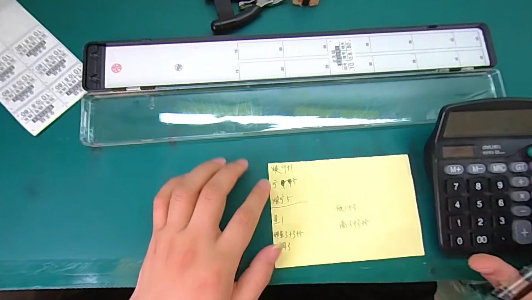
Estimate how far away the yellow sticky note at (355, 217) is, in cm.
25.2
